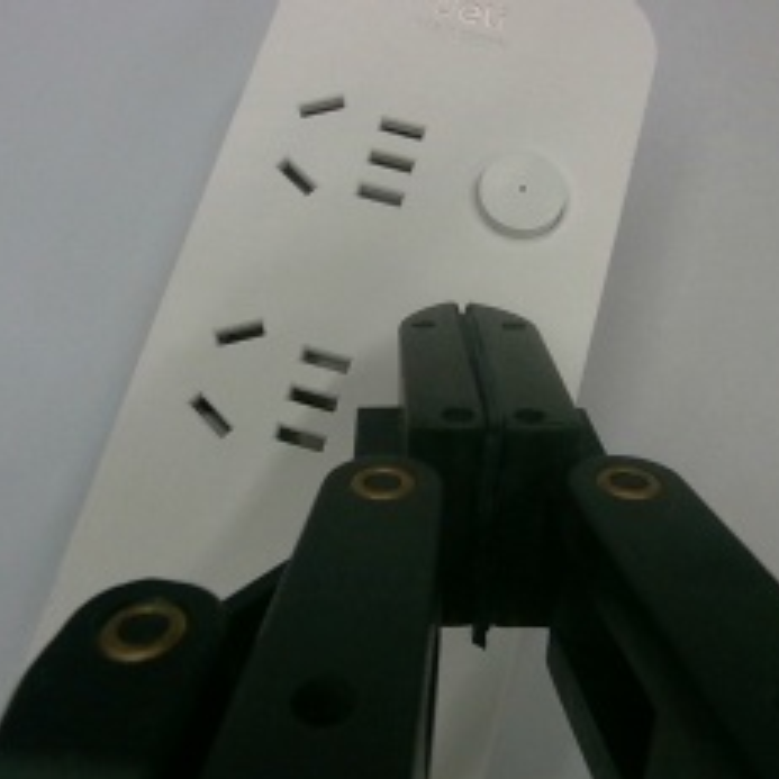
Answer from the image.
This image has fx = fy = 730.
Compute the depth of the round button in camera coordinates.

About 11.8 centimeters

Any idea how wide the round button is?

About 1.4 centimeters

